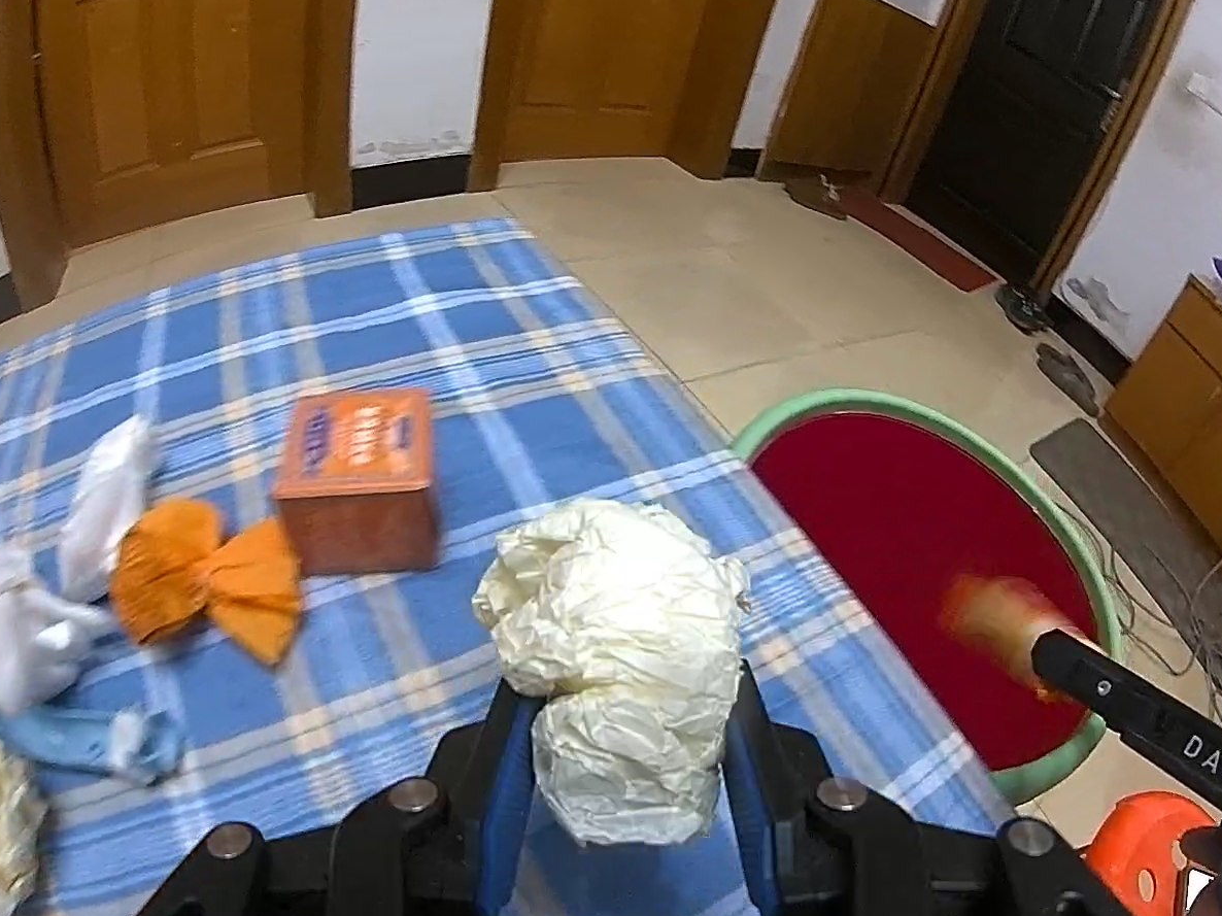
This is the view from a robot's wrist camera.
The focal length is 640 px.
[request] Against the white tissue wad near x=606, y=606, is the orange box near x=354, y=495 positioned right or left in this shot?
[reply] Left
[request] Is the white tissue wad too wide to grasp if the fingers open to 80 mm? True or false?
[reply] False
[request] Camera-relative depth: does the white tissue wad move closer or farther to get to the orange box near x=354, y=495?
[reply] Farther
